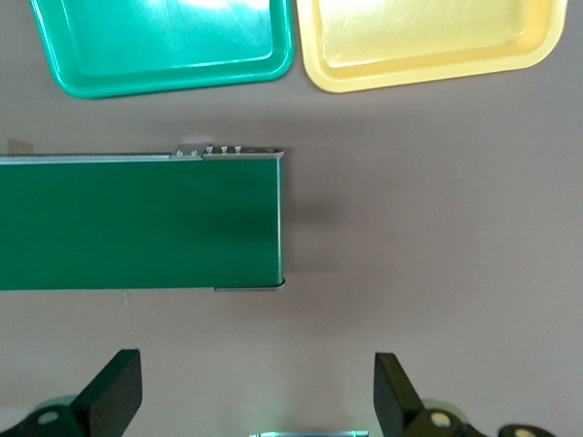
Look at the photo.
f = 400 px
Q1. How much distance separates the camera from the spot at <451, 47>?
A: 42.9 centimeters
B: 30.4 centimeters
A1. A: 42.9 centimeters

Q2. Need the closer of the spot at <152, 374> and the spot at <298, 220> to the camera.
A: the spot at <152, 374>
B: the spot at <298, 220>
A2. B: the spot at <298, 220>

Q3. Would the spot at <510, 83> be more than 30 centimeters from the camera in this shot?
A: Yes
B: No
A3. A: Yes

Q4. How far back from the lens is the spot at <284, 383>?
A: 60.3 centimeters
B: 85.4 centimeters
A4. A: 60.3 centimeters

Q5. Work out how far the spot at <48, 101> is from the camera's viewpoint.
A: 20.4 centimeters
B: 13.9 centimeters
C: 43.7 centimeters
D: 29.9 centimeters
A5. C: 43.7 centimeters

Q6. What is the distance between the camera and the spot at <361, 110>?
A: 31.7 centimeters
B: 45.2 centimeters
C: 64.4 centimeters
A6. B: 45.2 centimeters

Q7. how far apart the spot at <361, 110> and the spot at <48, 101>
A: 35.1 centimeters
B: 24.7 centimeters
A7. A: 35.1 centimeters

Q8. Please estimate how far the spot at <284, 383> lies from the spot at <451, 47>.
A: 50.4 centimeters
B: 11.7 centimeters
C: 24.3 centimeters
D: 5.6 centimeters
A8. A: 50.4 centimeters

